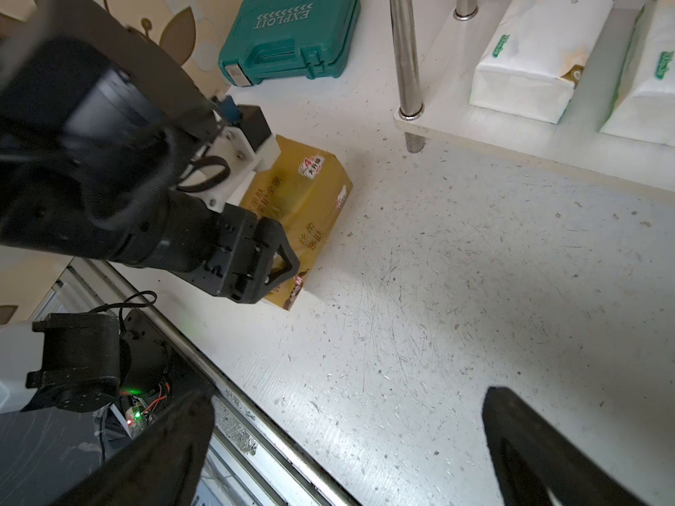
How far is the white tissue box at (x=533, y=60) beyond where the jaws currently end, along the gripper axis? 10 in
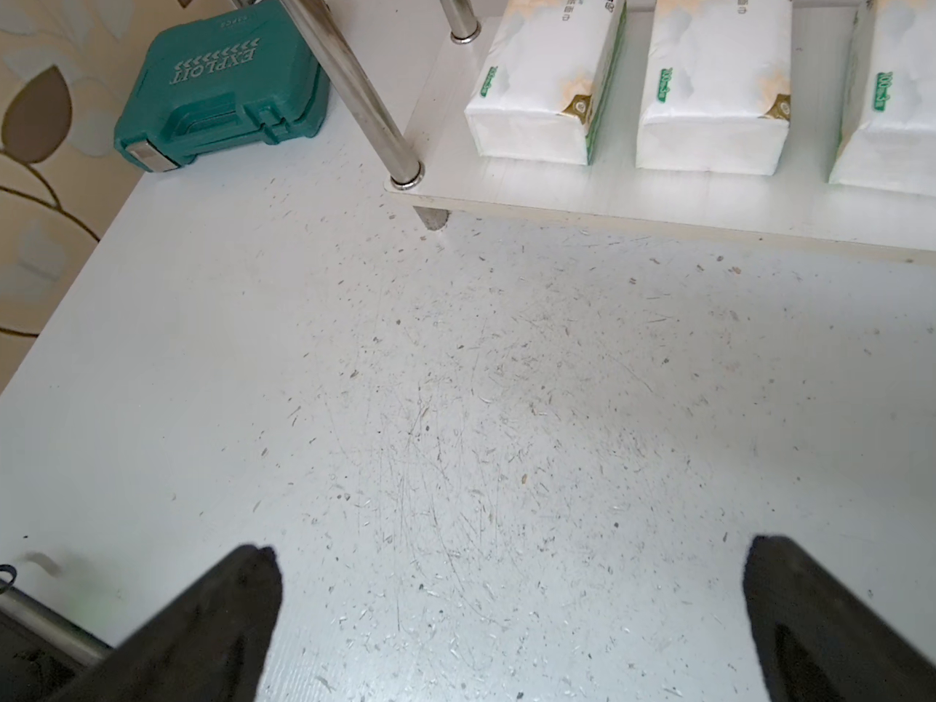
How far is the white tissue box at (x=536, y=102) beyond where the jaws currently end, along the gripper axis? 12 in
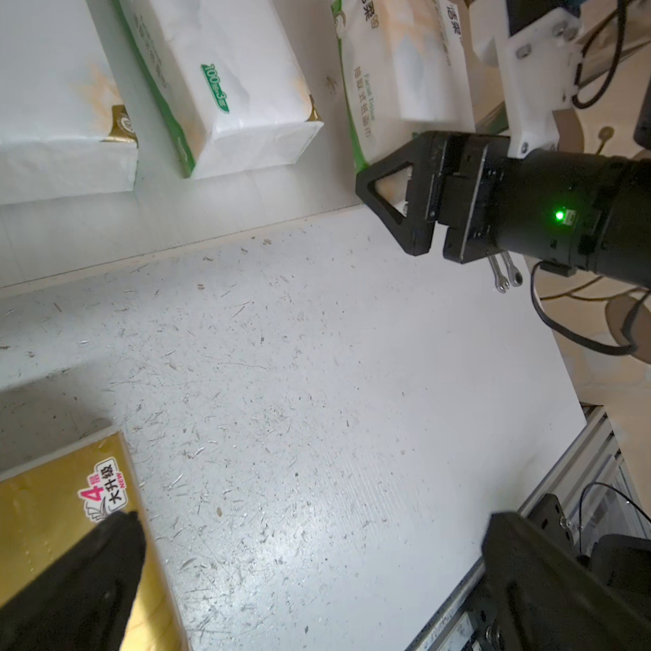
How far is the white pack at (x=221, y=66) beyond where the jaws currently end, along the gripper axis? 7 in
